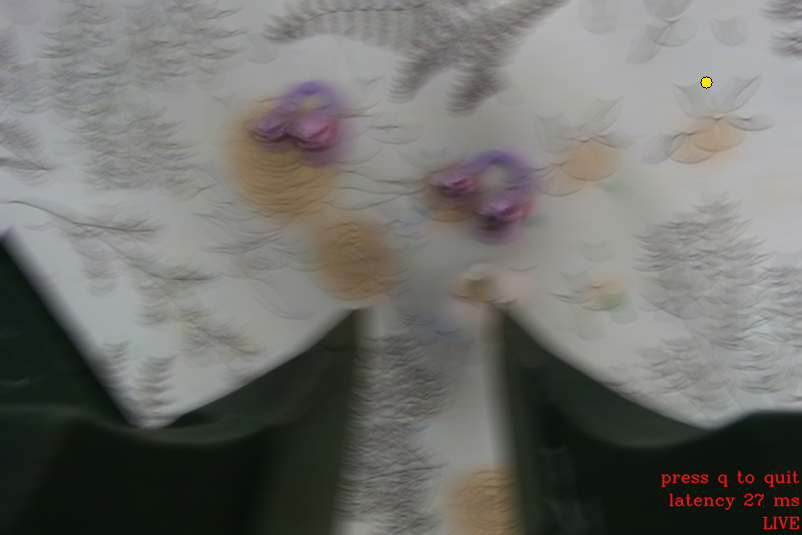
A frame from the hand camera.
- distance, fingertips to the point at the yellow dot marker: 10 cm.
